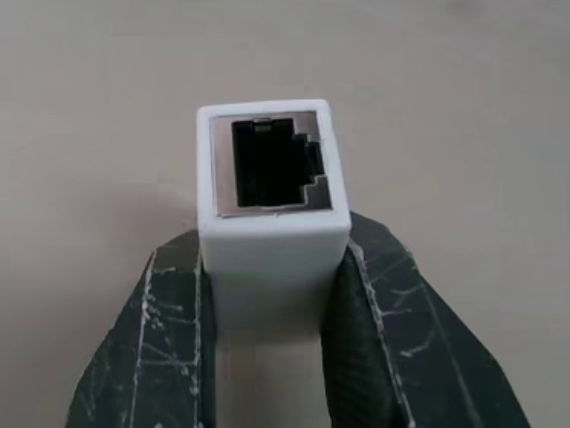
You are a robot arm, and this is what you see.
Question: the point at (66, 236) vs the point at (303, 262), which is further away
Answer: the point at (66, 236)

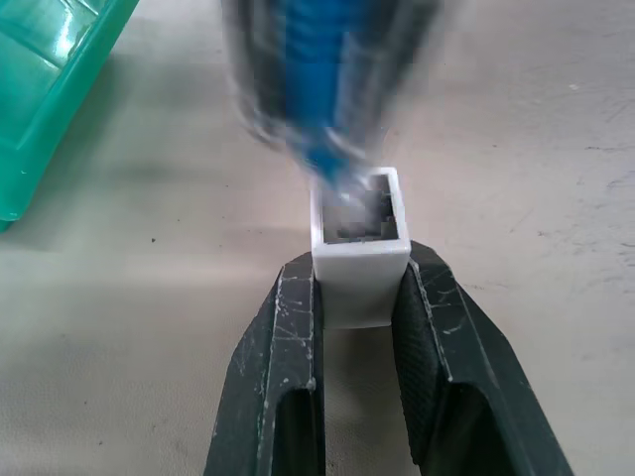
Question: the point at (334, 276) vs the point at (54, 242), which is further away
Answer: the point at (54, 242)

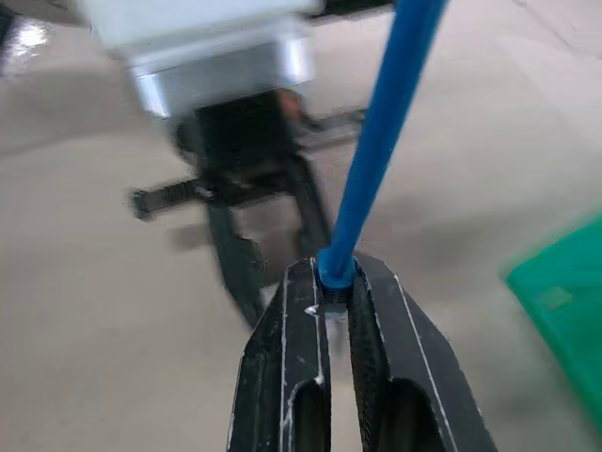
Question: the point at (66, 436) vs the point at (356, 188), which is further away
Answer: the point at (66, 436)

